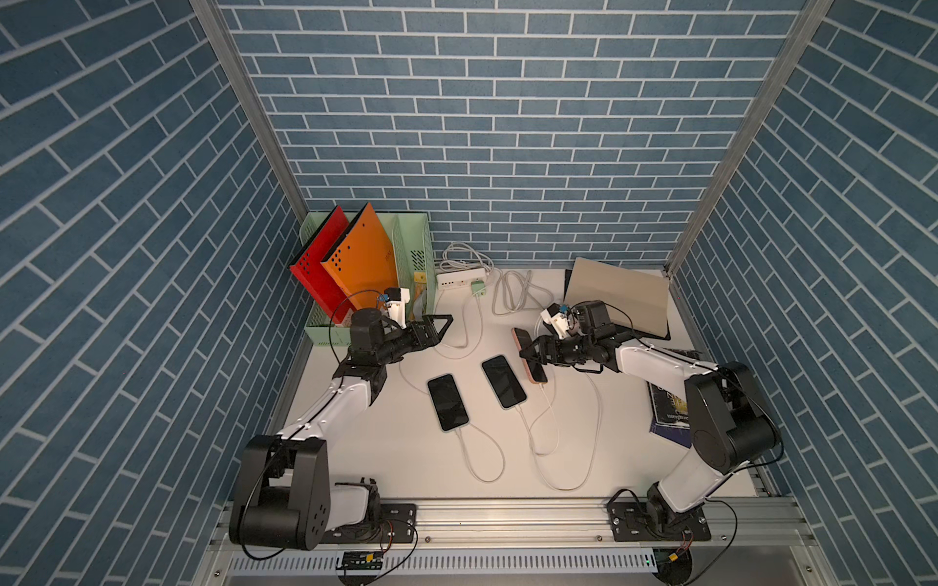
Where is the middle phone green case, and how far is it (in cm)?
(496, 368), 99.8 cm
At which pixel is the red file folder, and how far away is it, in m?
(308, 265), 0.844 m
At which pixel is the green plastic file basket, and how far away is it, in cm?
(409, 236), 104.0 cm
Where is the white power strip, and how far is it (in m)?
(458, 282), 1.148 m
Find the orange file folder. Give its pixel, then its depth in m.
(361, 267), 0.989 m
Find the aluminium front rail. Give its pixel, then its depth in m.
(733, 521), 0.678 m
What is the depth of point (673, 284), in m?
1.264
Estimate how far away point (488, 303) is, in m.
1.135
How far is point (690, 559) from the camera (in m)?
0.722
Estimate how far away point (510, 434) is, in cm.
87.9
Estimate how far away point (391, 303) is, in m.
0.766
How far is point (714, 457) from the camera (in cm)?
48.6
